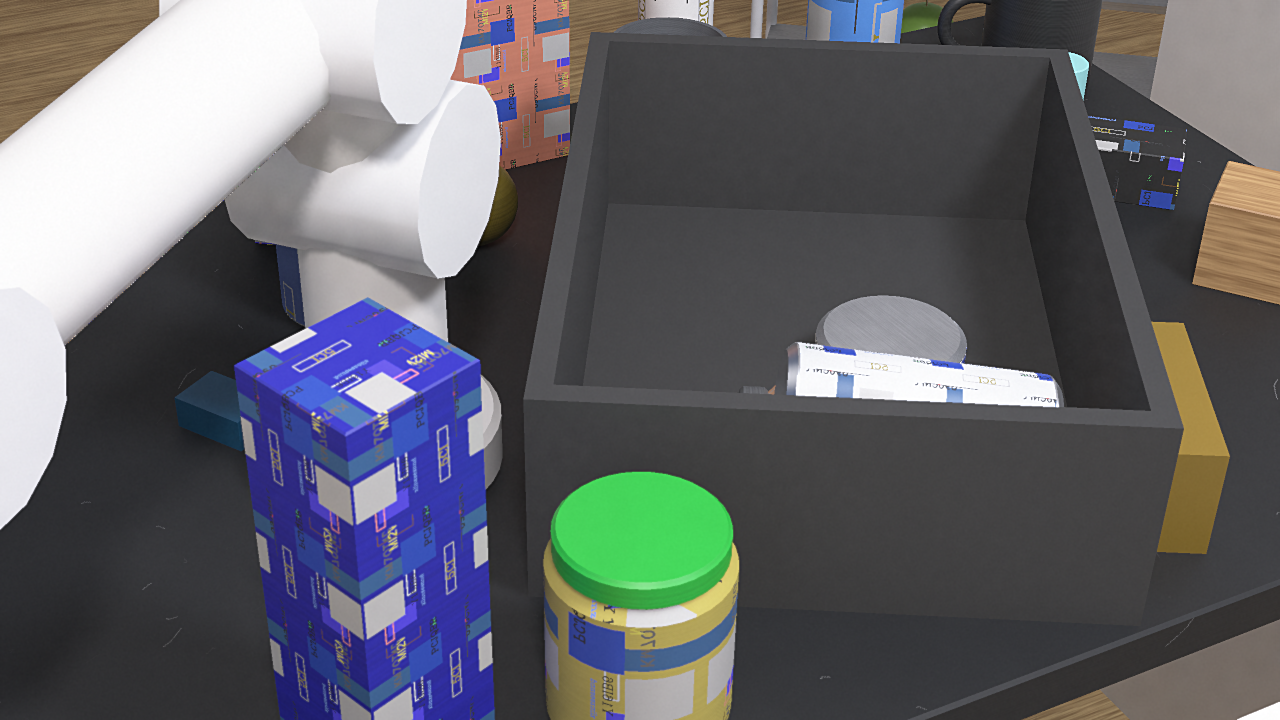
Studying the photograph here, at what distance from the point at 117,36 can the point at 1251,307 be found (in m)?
2.51

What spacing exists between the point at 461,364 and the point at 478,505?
0.229 feet

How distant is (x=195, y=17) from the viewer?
76.7cm

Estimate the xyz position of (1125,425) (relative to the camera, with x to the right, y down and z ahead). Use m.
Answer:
(0.220, 0.030, 0.851)

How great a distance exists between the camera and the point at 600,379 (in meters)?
1.08

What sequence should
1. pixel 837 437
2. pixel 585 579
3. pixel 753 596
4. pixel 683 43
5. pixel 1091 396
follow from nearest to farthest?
pixel 585 579 < pixel 837 437 < pixel 753 596 < pixel 1091 396 < pixel 683 43

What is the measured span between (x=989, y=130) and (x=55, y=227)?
2.217 feet

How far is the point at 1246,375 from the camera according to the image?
1.10 m

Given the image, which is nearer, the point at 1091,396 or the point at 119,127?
the point at 119,127

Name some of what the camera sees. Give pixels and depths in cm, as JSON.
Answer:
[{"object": "jar", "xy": [640, 602], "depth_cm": 77.9}]

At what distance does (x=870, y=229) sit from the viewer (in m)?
1.22

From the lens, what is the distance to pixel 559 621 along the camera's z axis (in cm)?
80.5

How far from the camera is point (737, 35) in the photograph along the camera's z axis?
3.29 meters

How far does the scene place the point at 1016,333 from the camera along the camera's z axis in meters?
1.12

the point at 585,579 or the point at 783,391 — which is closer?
the point at 585,579

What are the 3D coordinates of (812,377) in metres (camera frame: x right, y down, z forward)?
(0.082, 0.008, 0.888)

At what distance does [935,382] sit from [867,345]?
0.511 ft

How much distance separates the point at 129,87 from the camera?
73.6cm
